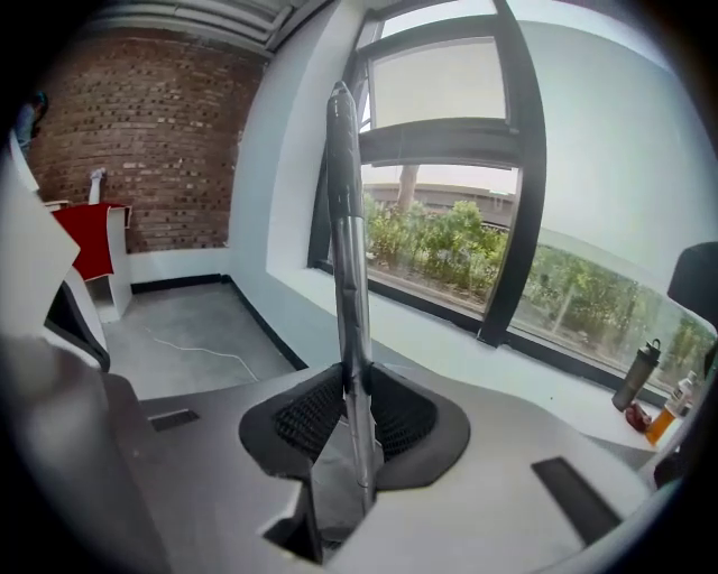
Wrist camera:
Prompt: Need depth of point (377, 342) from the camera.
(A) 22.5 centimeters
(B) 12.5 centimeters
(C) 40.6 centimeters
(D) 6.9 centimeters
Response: (C) 40.6 centimeters

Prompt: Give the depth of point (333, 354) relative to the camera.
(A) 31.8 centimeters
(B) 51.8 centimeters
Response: (B) 51.8 centimeters

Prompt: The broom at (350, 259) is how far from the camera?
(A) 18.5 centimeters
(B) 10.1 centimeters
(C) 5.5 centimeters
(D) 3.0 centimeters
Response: (B) 10.1 centimeters

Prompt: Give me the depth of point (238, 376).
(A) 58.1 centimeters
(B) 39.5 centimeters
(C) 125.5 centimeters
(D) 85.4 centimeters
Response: (A) 58.1 centimeters

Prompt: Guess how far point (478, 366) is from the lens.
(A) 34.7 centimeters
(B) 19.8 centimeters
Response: (A) 34.7 centimeters

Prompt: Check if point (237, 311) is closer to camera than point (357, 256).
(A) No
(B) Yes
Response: (A) No

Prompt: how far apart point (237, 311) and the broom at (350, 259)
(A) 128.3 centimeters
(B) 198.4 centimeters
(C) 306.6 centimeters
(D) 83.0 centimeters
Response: (A) 128.3 centimeters

